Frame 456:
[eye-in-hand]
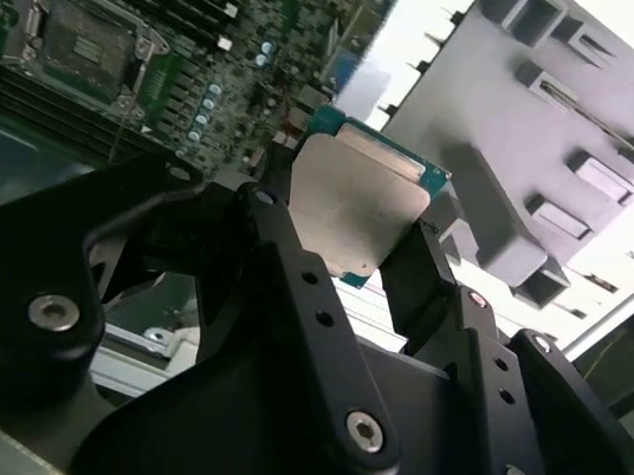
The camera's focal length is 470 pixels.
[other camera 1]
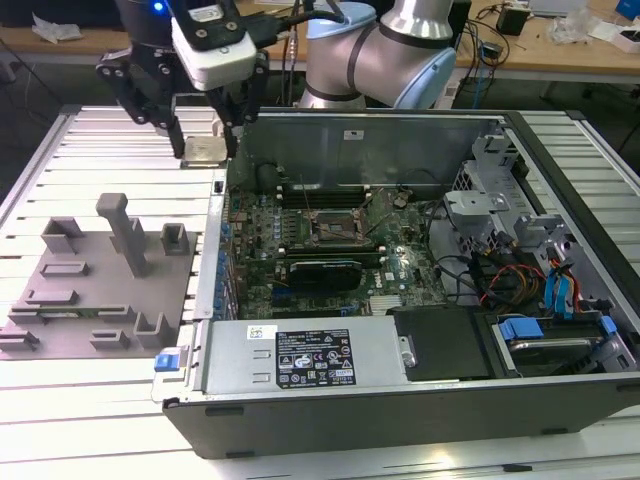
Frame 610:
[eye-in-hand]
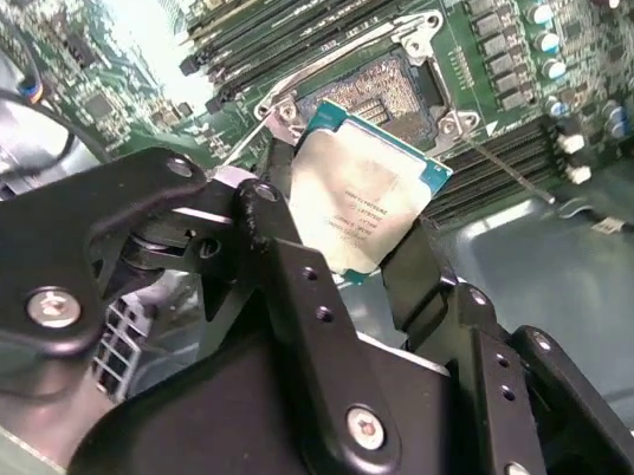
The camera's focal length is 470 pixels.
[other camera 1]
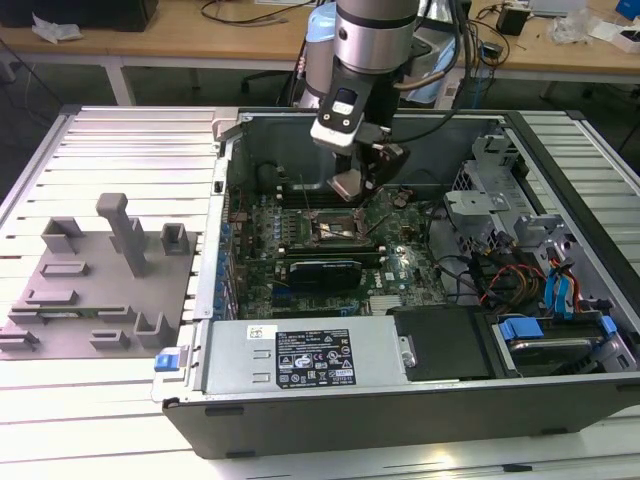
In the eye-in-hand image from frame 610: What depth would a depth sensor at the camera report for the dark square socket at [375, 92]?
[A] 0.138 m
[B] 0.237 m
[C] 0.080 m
B

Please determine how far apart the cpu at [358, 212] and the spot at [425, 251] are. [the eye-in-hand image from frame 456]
0.023 m.

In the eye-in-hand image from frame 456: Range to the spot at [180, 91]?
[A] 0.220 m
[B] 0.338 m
B

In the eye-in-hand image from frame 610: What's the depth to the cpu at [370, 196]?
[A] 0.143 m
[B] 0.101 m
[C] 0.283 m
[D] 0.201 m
A

